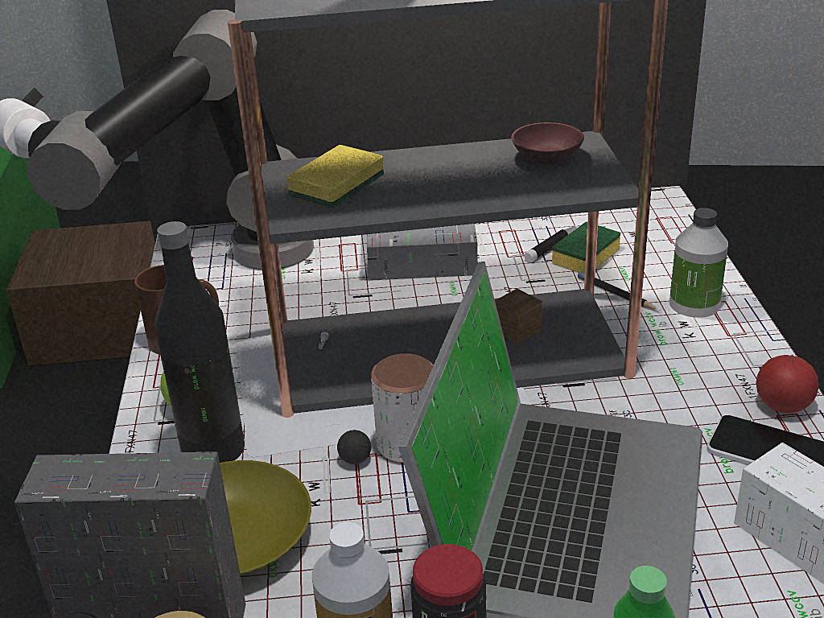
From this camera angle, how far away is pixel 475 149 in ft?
4.465

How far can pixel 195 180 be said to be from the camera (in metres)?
1.721

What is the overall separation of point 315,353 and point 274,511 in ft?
0.955

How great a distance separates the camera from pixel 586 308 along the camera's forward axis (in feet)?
4.862

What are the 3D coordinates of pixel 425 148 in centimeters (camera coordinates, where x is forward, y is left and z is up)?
(137.0, -1.7, 20.6)

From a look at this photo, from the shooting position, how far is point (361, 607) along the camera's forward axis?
93.8 centimetres

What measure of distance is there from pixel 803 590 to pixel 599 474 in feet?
0.801

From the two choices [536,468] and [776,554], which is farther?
[536,468]

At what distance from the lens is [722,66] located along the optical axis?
11.585 ft

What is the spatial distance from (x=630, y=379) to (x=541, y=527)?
306mm

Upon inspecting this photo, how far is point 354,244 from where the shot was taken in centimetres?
168.8

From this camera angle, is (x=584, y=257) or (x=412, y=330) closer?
(x=412, y=330)

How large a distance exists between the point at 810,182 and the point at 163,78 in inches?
107.06

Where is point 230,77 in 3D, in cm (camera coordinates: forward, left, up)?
(147.5, 25.1, 32.0)

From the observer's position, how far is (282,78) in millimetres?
1642

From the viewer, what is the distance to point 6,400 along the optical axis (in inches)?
108.43

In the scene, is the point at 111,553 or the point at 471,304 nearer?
the point at 111,553

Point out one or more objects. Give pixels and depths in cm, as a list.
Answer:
- box (132,534): 94.0 cm
- bottle (351,578): 93.3 cm
